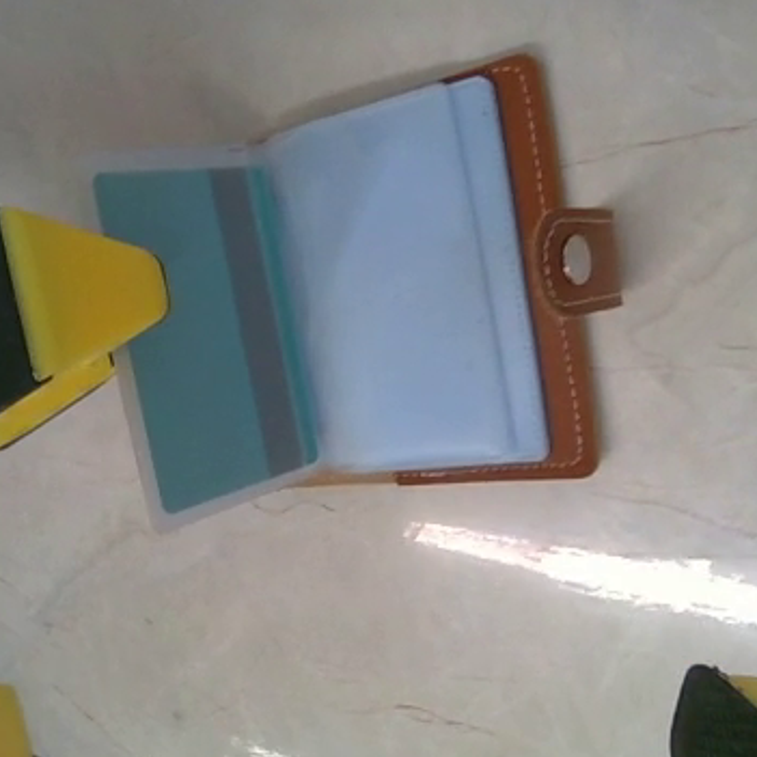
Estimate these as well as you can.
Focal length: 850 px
- By how much, and which way, is the teal credit card at [225, 400] off to the side of the gripper?
- left: 1.3 inches
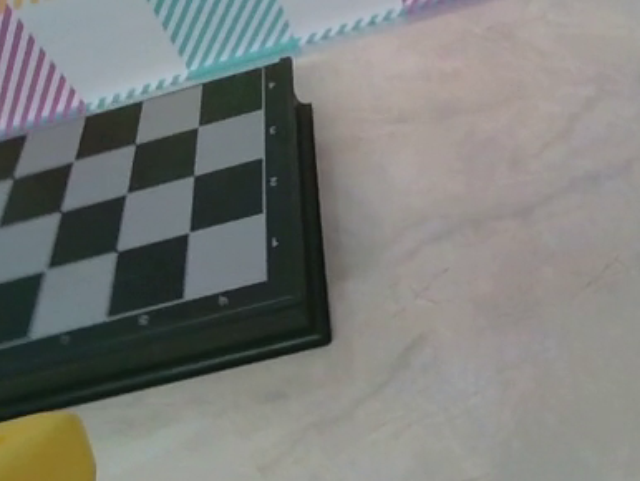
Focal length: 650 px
- By how much, and which way, is the chessboard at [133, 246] off to the side of the gripper?
- left: 5.5 inches
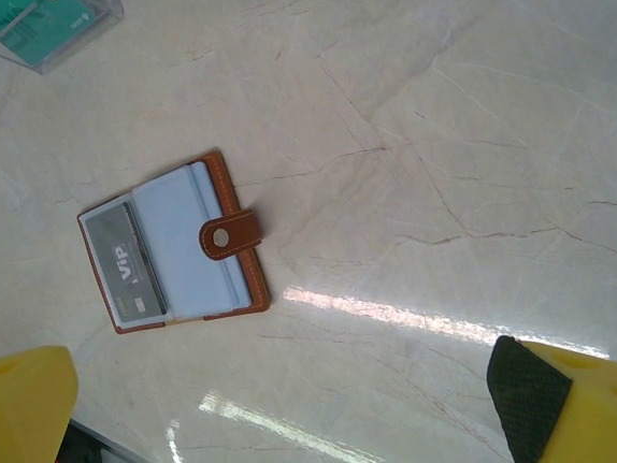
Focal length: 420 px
- By how much, and which way, is the teal credit card at [36, 12] off to the side of the gripper?
- left: 6.3 inches
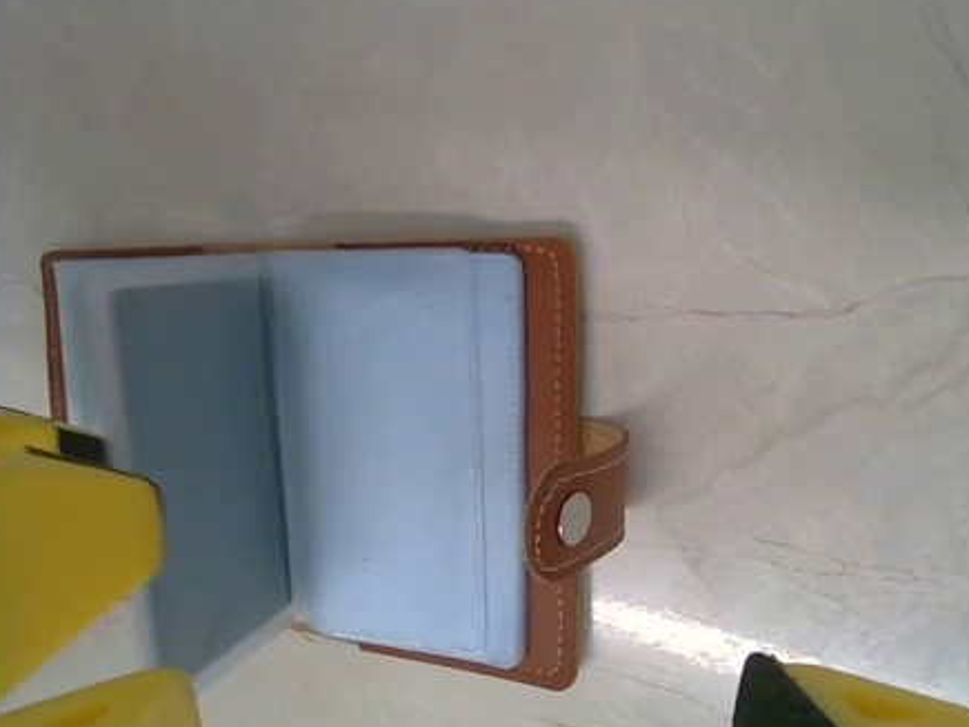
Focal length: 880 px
- By how much, and which way, is the card holder at [594, 456] off to the side of the gripper?
- right: 0.9 inches
